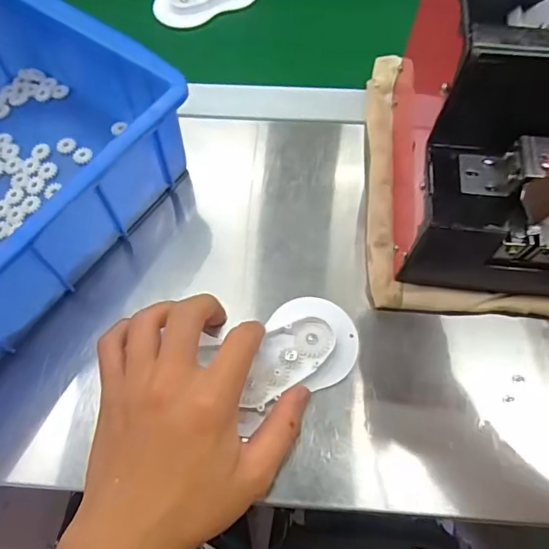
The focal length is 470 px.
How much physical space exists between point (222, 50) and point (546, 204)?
337mm

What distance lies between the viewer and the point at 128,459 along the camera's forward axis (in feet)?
0.809

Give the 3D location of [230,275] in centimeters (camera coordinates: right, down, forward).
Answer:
(-5.6, 0.2, 58.3)

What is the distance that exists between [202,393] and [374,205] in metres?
0.193

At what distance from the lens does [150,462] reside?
0.239m

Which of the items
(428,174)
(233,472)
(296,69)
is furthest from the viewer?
(296,69)

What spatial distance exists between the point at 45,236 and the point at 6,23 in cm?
22.4

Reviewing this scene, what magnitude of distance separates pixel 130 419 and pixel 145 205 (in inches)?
6.62

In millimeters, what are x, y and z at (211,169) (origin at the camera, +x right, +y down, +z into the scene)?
(-73, -121, 533)

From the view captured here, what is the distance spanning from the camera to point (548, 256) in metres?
0.277

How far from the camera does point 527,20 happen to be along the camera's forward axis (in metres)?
0.270

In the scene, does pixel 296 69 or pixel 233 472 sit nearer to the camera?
pixel 233 472

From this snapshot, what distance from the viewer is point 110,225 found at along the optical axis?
326 mm

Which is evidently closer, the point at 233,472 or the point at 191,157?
the point at 233,472

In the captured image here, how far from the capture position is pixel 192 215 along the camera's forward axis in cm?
40.8

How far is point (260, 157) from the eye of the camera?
21.48 inches

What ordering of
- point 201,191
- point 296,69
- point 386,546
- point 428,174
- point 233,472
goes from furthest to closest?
1. point 201,191
2. point 296,69
3. point 386,546
4. point 428,174
5. point 233,472

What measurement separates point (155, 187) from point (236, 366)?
165 millimetres

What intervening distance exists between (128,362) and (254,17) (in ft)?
1.222

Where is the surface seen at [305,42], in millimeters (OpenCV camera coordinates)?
(31, -234, 471)

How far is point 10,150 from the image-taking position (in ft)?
1.218

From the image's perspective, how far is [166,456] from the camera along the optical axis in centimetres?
23.7

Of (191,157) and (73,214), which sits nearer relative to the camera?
(73,214)
